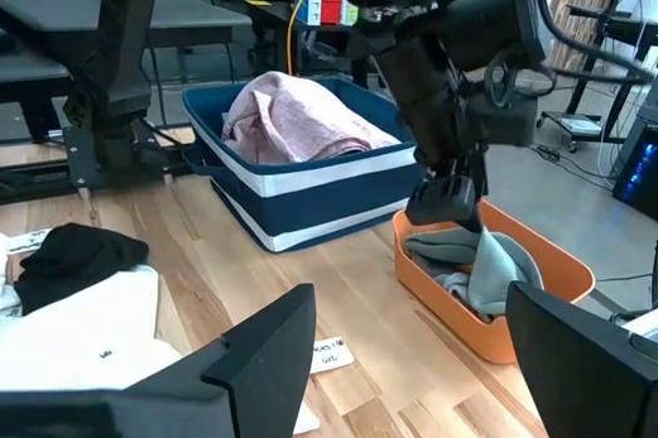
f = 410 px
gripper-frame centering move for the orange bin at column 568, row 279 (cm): right: 20, down: 15
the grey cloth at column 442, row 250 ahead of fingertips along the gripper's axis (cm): 32
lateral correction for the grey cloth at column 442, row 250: right
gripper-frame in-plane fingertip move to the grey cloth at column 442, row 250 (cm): right: 6, down: 13
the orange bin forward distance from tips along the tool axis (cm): 31
